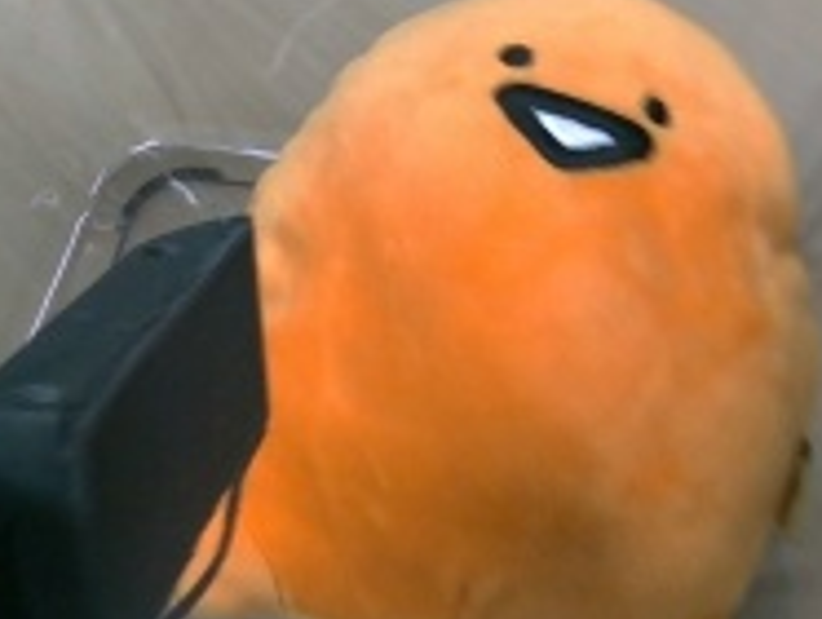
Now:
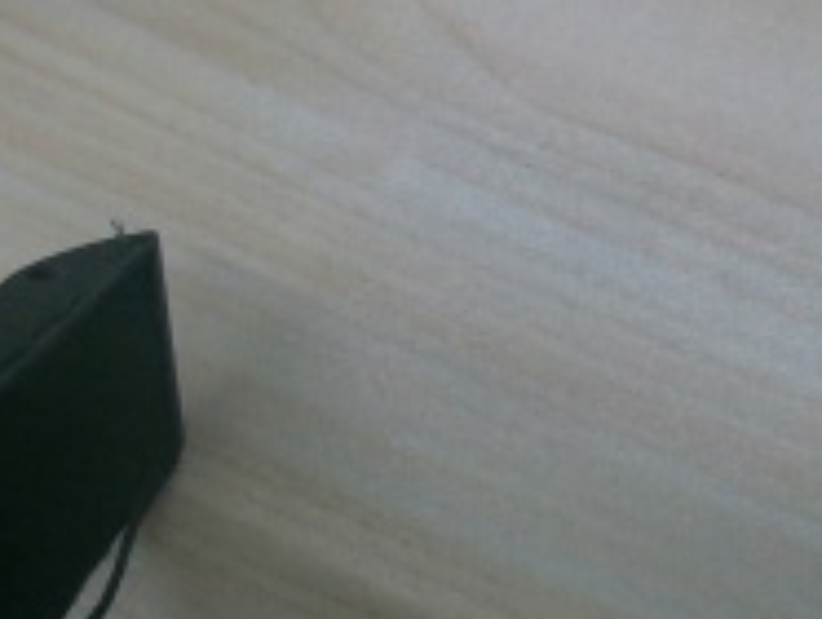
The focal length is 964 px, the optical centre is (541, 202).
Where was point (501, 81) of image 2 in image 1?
out of view
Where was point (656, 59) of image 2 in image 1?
out of view
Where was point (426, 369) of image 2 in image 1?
out of view
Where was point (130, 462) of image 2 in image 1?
on the gripper
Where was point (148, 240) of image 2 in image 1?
on the gripper
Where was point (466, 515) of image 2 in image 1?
out of view
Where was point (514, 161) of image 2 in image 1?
out of view
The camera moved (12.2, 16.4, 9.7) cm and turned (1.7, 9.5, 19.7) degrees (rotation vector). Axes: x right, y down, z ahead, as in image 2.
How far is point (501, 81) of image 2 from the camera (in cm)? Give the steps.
Same point in image 1: out of view, so can't triangulate
Depth ≈ 11.8 cm
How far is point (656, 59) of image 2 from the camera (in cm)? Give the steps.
Same point in image 1: out of view, so can't triangulate
Depth ≈ 11.9 cm
